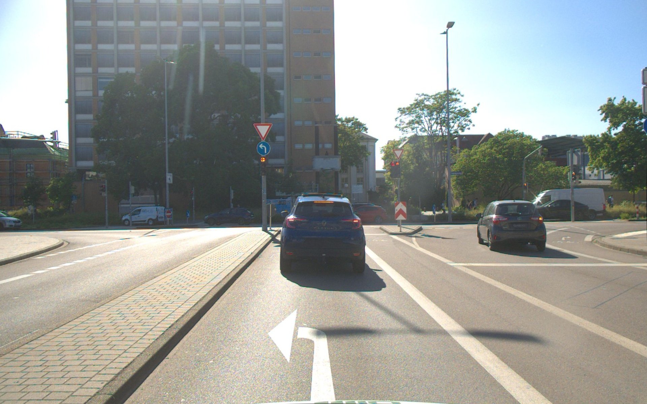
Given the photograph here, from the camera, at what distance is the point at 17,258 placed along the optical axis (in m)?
15.2

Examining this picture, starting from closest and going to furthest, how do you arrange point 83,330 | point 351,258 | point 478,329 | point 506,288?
point 83,330 → point 478,329 → point 506,288 → point 351,258

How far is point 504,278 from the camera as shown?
10.8 meters

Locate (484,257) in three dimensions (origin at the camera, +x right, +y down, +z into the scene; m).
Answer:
(4.19, 1.52, 14.69)

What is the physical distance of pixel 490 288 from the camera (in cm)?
955

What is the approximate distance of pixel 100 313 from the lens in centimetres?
673

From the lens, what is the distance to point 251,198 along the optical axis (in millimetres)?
69291

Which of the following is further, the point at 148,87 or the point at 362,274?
the point at 148,87

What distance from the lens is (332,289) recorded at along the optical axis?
9.24 metres

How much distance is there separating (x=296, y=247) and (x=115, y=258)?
678 centimetres

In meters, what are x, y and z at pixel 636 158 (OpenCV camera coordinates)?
(30.25, -3.80, 53.59)

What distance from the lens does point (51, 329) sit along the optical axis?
6478 millimetres

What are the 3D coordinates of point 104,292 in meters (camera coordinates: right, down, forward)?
(-3.74, 1.49, 9.08)

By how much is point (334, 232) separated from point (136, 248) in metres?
9.64

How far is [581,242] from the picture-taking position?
1956 centimetres

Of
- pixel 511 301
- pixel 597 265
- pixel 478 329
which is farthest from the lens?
pixel 597 265

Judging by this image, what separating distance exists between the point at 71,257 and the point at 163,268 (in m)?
5.46

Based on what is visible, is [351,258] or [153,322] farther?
[351,258]

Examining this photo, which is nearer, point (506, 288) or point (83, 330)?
point (83, 330)

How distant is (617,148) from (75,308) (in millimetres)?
61898

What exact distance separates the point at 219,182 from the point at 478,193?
1220 inches

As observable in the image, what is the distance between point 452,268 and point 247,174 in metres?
52.1

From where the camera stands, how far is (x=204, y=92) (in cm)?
6183
